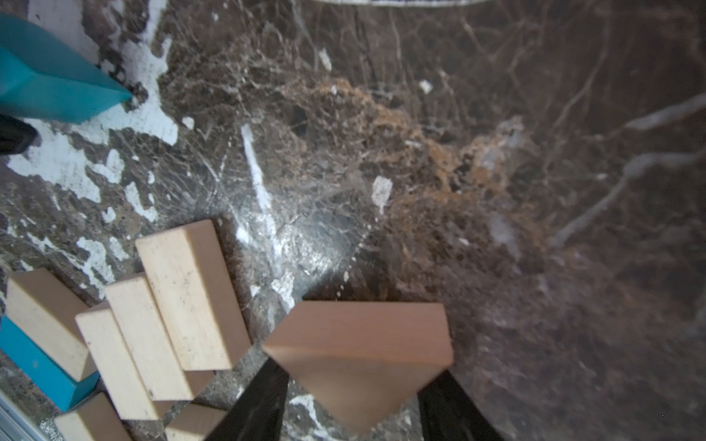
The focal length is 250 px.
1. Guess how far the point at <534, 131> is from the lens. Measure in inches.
Looks like 2.9in.
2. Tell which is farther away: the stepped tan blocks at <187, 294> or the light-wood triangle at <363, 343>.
Looks like the stepped tan blocks.
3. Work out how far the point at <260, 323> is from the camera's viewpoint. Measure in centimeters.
Roughly 11.5cm.
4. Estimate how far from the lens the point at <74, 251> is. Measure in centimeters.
I'd say 13.8cm.
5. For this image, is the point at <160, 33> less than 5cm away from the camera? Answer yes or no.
No.
